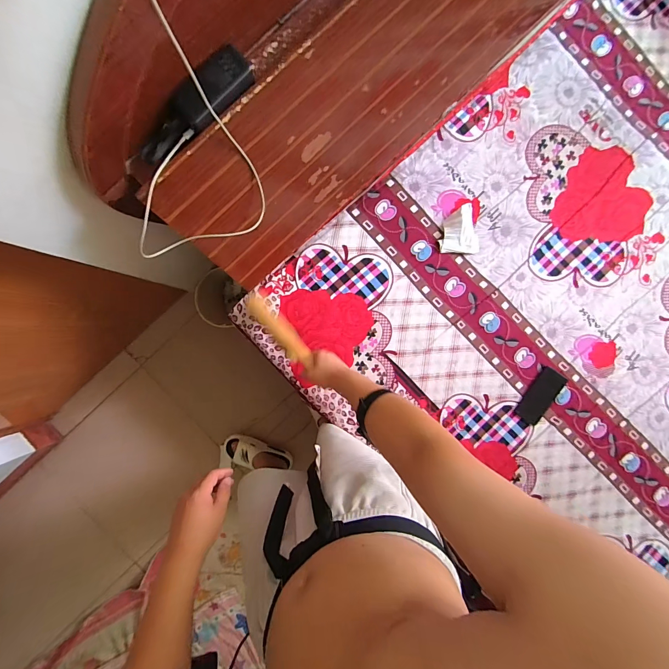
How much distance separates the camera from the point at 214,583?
1.416 metres

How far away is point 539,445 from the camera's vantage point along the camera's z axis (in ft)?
3.180

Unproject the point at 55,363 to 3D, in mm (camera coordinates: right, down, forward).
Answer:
(-971, 98, 1129)

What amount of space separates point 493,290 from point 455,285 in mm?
109

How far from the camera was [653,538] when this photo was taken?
1006 mm

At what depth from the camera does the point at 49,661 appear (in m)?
1.355

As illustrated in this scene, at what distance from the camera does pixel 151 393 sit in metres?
1.432

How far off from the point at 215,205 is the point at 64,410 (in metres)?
1.300

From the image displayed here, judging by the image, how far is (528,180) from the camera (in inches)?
37.01

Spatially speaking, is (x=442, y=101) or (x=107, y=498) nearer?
(x=442, y=101)

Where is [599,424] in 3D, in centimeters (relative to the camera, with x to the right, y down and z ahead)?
(78.2, 26.3, 97.3)

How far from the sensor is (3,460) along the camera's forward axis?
1.133 metres

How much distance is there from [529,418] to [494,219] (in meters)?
0.587

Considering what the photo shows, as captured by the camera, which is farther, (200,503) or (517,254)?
(517,254)

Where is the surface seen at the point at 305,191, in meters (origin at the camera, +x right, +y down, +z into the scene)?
(-0.065, -0.324, 0.727)

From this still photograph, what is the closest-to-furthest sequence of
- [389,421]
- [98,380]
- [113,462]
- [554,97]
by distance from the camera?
[389,421]
[554,97]
[98,380]
[113,462]

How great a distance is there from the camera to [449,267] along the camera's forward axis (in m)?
0.943

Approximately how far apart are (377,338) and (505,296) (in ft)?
1.284

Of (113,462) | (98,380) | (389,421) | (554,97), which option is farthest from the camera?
(113,462)

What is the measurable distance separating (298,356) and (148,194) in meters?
0.404

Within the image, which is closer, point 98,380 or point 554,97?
point 554,97

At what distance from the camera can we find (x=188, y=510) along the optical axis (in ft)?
1.576

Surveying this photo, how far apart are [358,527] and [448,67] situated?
3.221 ft
